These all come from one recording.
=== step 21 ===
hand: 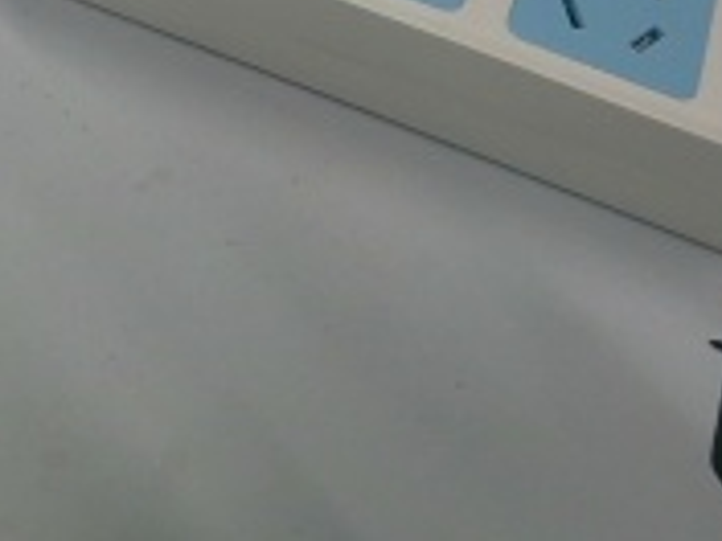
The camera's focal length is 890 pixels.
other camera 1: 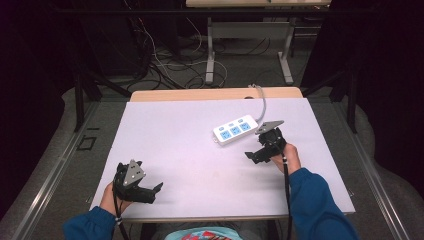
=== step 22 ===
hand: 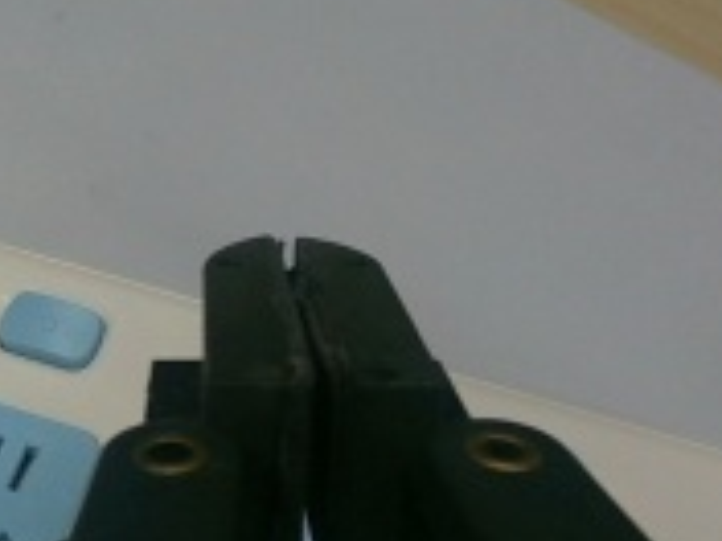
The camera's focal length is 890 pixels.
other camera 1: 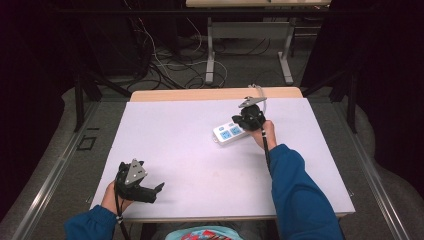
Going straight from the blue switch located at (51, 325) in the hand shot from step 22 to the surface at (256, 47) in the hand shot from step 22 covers 12.4 cm.
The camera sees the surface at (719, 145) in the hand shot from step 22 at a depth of 25.2 cm.
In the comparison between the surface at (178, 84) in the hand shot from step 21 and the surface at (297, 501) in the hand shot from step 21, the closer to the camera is the surface at (297, 501) in the hand shot from step 21.
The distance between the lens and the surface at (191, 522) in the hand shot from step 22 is 6.1 cm.
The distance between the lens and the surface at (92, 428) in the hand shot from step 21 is 14.3 cm.
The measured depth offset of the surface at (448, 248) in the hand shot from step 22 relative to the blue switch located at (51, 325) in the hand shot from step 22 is 6.7 cm.
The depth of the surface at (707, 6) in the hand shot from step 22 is 31.7 cm.
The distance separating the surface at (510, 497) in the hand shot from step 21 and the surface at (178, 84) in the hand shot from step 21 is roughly 9.9 cm.
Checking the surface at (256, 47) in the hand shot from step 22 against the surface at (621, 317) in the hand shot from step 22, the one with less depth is the surface at (621, 317) in the hand shot from step 22.
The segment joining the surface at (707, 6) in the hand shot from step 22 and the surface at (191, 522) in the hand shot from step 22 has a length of 30.3 cm.
